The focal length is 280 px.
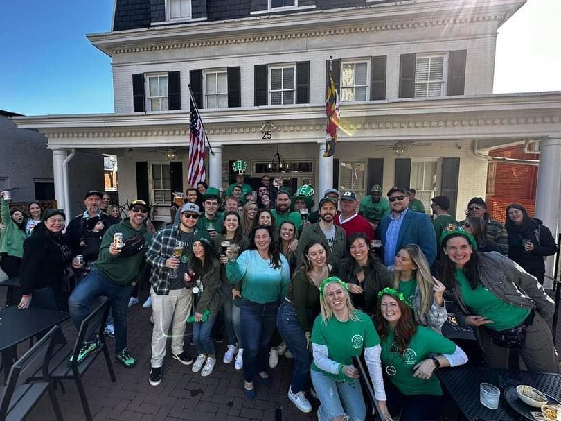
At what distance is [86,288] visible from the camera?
3.23m

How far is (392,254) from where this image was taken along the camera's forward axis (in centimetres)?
392

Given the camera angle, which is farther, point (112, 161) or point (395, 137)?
point (112, 161)

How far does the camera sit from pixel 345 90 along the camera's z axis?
9.50 metres

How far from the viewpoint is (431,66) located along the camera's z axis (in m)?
9.12

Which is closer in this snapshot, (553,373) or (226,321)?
(553,373)

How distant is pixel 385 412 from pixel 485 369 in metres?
0.99

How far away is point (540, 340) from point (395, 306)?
1.54m

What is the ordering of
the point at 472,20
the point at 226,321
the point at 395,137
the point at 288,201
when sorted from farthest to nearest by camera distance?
the point at 472,20 → the point at 395,137 → the point at 288,201 → the point at 226,321

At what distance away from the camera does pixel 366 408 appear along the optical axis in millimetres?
2567

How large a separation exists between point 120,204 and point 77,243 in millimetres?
8093

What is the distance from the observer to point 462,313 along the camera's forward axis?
290 cm

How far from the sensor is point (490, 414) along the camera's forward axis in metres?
2.00

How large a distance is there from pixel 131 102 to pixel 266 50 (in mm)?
5368

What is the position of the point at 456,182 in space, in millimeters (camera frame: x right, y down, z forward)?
(5792, -929, 9522)

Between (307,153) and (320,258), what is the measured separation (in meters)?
7.87

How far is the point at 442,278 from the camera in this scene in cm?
291

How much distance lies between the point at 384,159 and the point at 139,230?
28.0 ft

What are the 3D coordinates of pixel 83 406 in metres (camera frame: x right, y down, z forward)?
(-1.92, 1.90, 2.63)

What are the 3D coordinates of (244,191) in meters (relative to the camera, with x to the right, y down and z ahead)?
(-0.88, -0.45, 6.63)

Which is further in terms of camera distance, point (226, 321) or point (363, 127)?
point (363, 127)

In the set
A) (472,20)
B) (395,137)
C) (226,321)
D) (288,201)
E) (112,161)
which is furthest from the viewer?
(112,161)

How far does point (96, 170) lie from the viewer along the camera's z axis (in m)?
13.2
